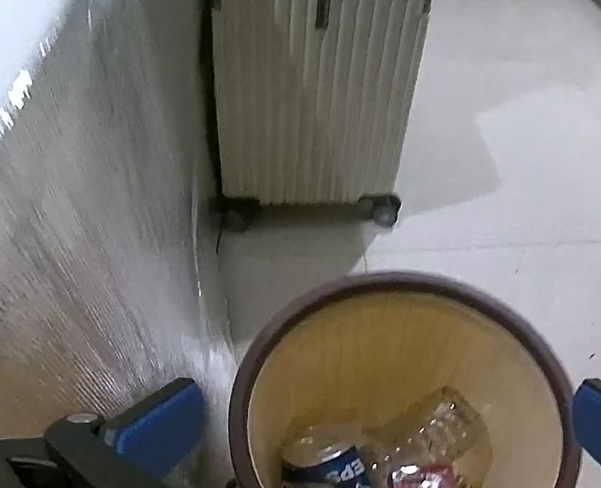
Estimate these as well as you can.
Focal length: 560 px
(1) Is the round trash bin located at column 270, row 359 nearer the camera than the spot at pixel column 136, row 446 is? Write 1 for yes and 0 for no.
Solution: 0
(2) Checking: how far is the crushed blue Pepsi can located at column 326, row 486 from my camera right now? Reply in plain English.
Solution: It's roughly 0.449 metres from the lens.
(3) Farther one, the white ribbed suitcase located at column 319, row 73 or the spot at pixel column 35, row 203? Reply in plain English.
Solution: It's the white ribbed suitcase located at column 319, row 73.
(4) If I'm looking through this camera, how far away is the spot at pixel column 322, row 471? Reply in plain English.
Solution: The spot at pixel column 322, row 471 sits about 0.447 metres away.
